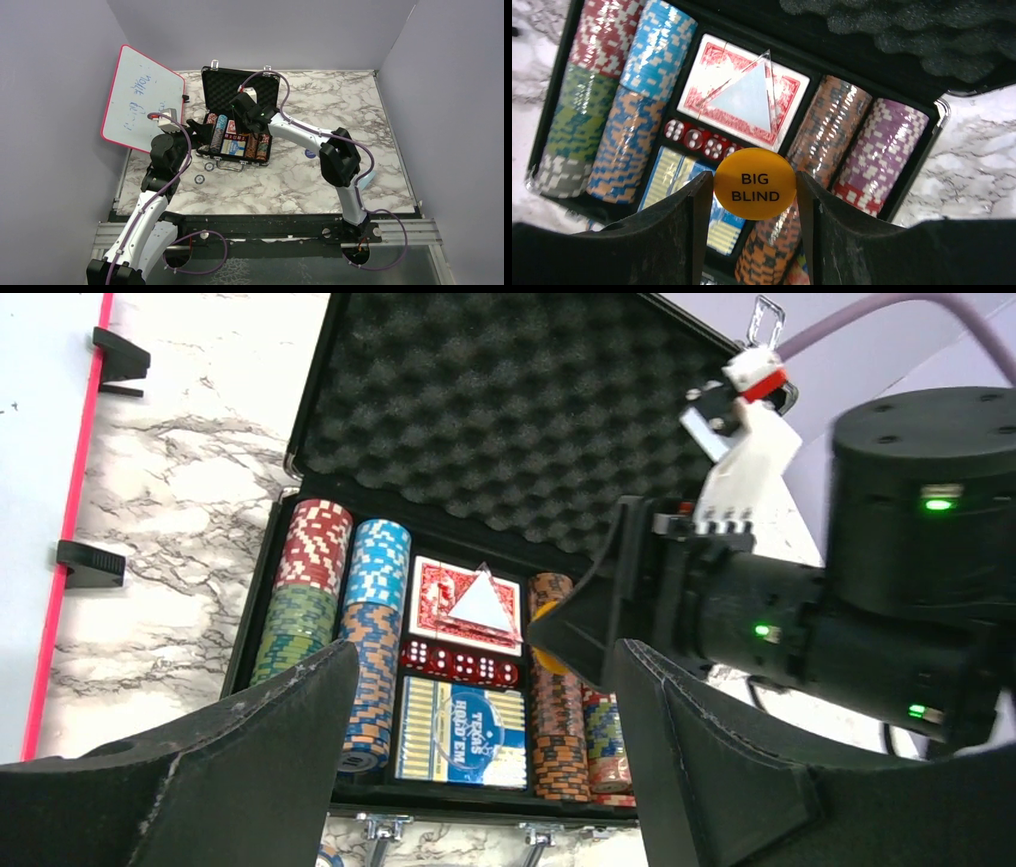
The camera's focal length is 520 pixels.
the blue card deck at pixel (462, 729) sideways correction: 2.6 centimetres to the left.
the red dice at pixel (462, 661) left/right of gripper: Left.
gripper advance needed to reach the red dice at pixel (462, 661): 11.4 centimetres.
